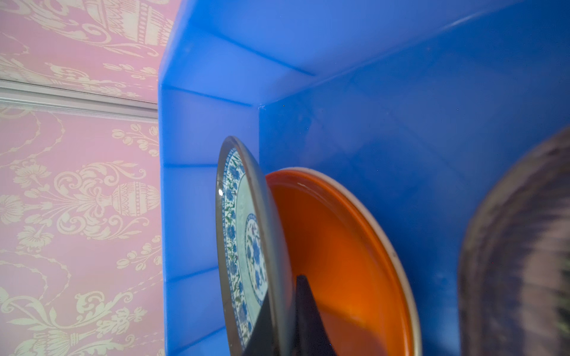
Q: Compute the depth of point (137,17) in camera coordinates. No need to be exact.
A: Estimated at 23 cm.
Q: In this picture, how far from the camera is point (233,67)? No need to be exact.
A: Somewhere near 13 cm.
Q: Which has the larger depth value, point (61,97) or point (187,194)?
A: That's point (61,97).
